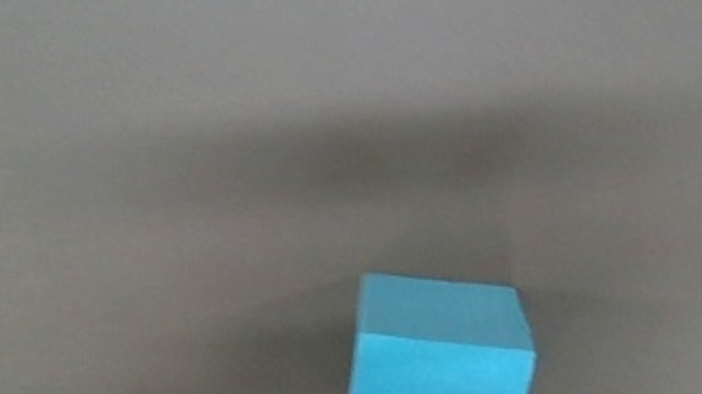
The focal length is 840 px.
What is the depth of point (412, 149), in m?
0.32
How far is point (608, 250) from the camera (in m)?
0.33
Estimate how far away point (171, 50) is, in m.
0.30
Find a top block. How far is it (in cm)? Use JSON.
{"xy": [444, 349], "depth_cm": 28.1}
